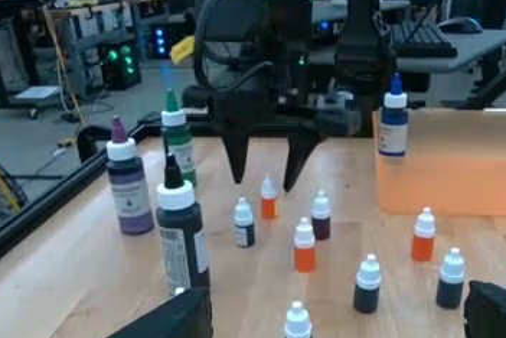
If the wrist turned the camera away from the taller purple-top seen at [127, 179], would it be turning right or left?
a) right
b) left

a)

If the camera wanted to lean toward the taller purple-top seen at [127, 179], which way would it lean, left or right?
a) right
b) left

b)

